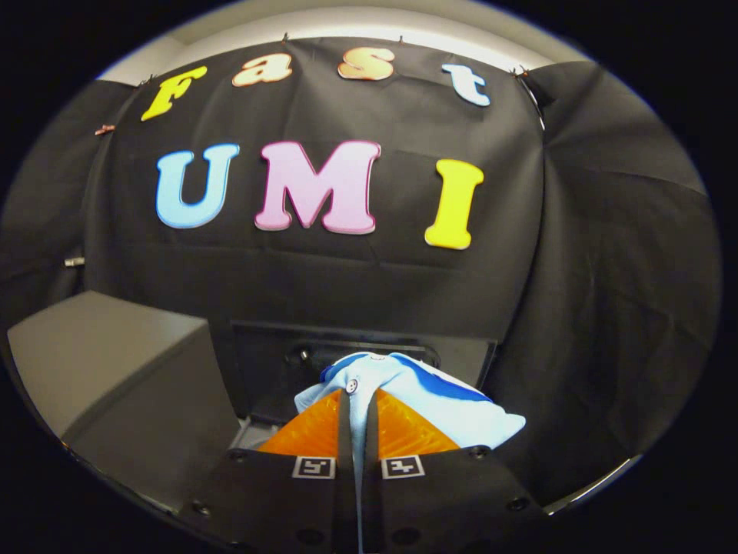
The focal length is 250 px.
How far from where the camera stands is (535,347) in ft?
2.294

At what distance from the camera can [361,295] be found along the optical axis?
766 mm

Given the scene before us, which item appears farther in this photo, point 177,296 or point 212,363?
point 177,296

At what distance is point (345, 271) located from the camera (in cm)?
74.3

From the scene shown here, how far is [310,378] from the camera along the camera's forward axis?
0.305 metres

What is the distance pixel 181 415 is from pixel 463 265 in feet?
2.688

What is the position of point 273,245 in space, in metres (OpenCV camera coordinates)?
(-0.282, -0.108, 0.704)

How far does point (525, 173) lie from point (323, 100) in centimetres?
73.7

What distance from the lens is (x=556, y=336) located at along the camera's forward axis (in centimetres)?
63.6

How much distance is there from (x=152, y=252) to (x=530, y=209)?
1.361 metres

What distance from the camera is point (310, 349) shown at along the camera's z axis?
0.996 ft

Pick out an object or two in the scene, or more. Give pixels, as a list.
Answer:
- washing machine (355, 358)

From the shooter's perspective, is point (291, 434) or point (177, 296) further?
point (177, 296)

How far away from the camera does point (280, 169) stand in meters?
0.648

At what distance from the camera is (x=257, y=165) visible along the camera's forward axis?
635 millimetres

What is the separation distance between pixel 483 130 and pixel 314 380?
0.941 meters

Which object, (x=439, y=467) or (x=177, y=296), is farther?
(x=177, y=296)

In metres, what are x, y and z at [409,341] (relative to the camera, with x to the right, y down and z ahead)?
(0.053, 0.096, 0.317)
